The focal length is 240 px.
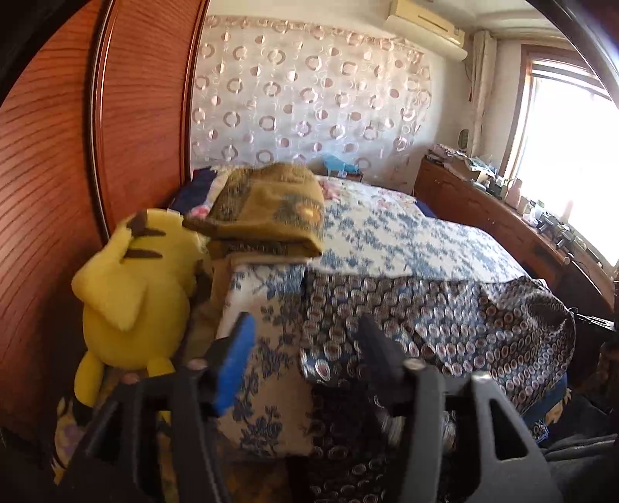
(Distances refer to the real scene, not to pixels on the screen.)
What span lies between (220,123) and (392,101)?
1.563 m

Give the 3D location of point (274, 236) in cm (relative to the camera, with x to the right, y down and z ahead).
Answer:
(-4.1, -2.5, 29.0)

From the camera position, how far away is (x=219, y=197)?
36.3 centimetres

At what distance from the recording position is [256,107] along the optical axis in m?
1.709

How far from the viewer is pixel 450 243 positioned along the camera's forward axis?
17.94 inches

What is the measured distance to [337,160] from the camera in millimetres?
2036

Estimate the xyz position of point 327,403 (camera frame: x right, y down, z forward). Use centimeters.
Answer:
(1.6, 11.5, 16.2)

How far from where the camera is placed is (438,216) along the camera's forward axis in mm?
1918

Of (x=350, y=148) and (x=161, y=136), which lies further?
(x=350, y=148)

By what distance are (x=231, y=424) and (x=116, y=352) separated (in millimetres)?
277

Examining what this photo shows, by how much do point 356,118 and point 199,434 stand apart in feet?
7.449

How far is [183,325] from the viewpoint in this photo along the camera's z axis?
397 millimetres

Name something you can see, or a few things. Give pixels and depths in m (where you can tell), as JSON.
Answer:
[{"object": "yellow plush toy", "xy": [132, 294], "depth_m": 0.294}, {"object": "wooden wardrobe", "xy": [58, 155]}]

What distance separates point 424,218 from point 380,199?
0.889 metres

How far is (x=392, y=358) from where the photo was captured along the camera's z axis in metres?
0.077

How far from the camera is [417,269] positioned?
351 mm

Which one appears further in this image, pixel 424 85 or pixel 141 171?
pixel 424 85

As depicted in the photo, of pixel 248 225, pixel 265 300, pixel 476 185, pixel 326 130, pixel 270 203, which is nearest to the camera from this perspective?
pixel 265 300
